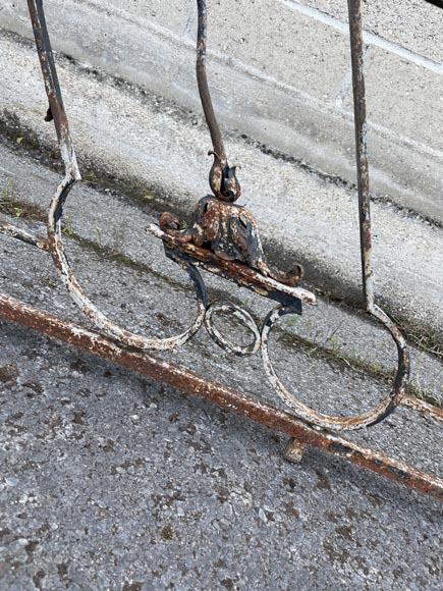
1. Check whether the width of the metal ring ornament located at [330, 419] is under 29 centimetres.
Yes
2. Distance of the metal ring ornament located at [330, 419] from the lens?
~127.8 centimetres
